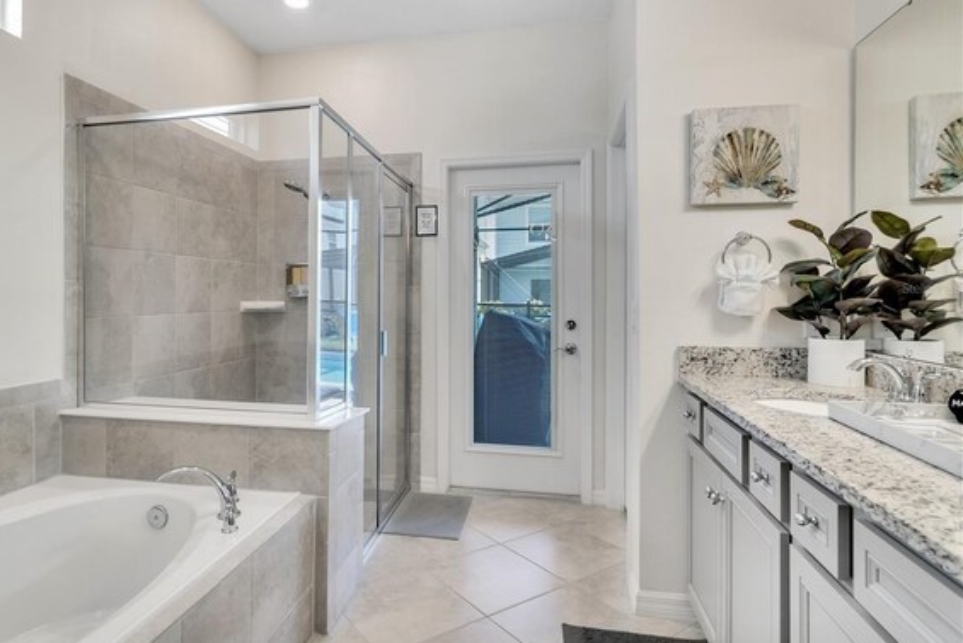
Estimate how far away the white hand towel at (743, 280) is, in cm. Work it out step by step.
Edge pixels: (747, 253), (747, 316)
Real size ≈ 22.3 cm
Size in pixels = 316 − 253 = 63 px
Focal length ≈ 530 px
Distance from the camera = focal length × real size ÷ size in pixels = 530 × 22.3 ÷ 63 = 187.6 cm
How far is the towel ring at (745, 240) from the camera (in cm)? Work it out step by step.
Edge pixels: (721, 252), (773, 256)
Real size ≈ 19.2 cm
Size in pixels = √((773 − 721)² + (256 − 252)²) = 52 px
Distance from the camera = focal length × real size ÷ size in pixels = 530 × 19.2 ÷ 52 = 195.7 cm
